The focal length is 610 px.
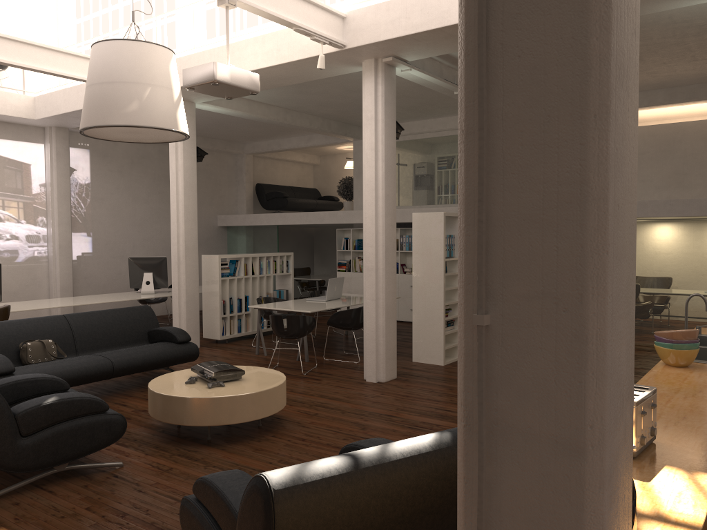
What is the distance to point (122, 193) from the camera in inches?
663

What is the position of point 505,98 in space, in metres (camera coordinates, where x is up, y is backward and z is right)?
(0.44, -1.63, 0.40)

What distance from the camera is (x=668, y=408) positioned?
3.96m

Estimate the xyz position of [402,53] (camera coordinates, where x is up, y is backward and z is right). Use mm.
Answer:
(3143, -9092, 733)

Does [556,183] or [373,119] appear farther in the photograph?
[373,119]

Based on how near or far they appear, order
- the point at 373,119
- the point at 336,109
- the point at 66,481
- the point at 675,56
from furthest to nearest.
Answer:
1. the point at 336,109
2. the point at 675,56
3. the point at 373,119
4. the point at 66,481

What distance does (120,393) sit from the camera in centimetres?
899

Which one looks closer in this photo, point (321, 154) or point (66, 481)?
point (66, 481)

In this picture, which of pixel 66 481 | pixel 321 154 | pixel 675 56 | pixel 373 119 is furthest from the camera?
pixel 321 154

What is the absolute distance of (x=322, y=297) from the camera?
13238 mm

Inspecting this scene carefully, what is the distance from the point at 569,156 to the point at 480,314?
470 millimetres

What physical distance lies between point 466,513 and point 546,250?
784 millimetres

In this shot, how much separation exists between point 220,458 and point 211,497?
2.77m

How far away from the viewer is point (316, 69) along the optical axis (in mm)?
9926

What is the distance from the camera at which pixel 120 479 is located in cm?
581

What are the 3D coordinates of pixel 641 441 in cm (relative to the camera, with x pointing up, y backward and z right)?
(-89, -310, 146)

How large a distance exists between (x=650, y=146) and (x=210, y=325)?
10.3m

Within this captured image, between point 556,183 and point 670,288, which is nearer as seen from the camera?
point 556,183

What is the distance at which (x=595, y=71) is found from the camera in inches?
59.3

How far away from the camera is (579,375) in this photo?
1546mm

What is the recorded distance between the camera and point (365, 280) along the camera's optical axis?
9.67m

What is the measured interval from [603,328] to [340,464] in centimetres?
197

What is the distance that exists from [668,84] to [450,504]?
1175 centimetres
